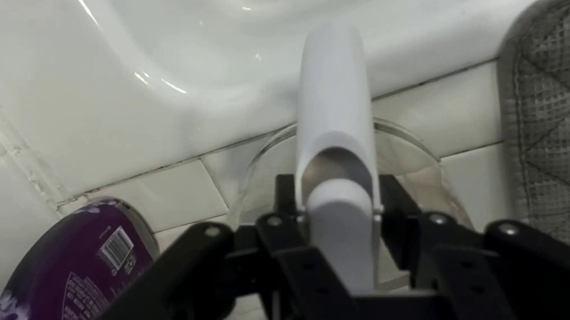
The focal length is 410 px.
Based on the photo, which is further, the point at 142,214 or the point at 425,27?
the point at 142,214

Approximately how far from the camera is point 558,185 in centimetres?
26.9

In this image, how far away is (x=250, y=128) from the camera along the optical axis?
0.931 ft

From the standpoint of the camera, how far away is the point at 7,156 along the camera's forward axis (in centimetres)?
31.1

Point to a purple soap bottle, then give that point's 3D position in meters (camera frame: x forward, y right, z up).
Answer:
(69,282), at (0.252, -0.135, -0.077)

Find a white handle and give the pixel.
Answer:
(335, 92)

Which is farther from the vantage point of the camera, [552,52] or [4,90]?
[4,90]

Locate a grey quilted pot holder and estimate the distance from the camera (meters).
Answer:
[567,115], 0.247 meters

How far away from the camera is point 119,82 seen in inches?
10.99

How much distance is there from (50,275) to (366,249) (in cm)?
20.0

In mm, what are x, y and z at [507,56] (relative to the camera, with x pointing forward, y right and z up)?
(236, 124, 58)

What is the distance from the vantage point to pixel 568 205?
27.5cm

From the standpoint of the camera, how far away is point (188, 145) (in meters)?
0.296

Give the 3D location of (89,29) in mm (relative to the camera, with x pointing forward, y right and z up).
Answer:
(263, -129, 87)

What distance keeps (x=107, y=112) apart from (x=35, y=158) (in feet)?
0.271

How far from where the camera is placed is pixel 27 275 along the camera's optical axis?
239 mm

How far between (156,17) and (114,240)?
0.566 ft

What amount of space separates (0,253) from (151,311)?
0.887 ft

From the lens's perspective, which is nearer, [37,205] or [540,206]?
[540,206]

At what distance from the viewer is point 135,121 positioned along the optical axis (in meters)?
0.292
